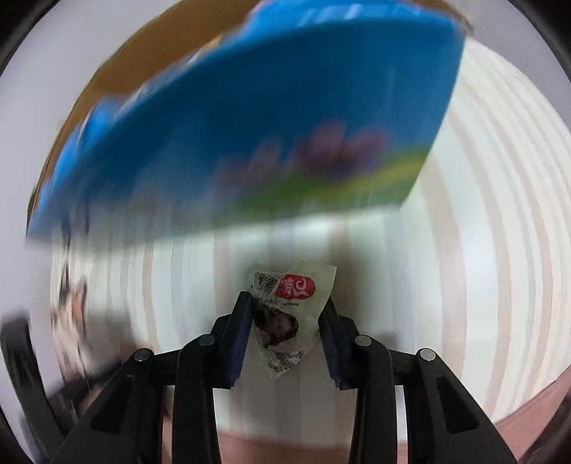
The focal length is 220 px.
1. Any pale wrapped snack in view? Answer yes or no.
yes
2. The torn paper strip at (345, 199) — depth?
I can't see the torn paper strip here.
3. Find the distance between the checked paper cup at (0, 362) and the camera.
No checked paper cup in view, so I can't say.
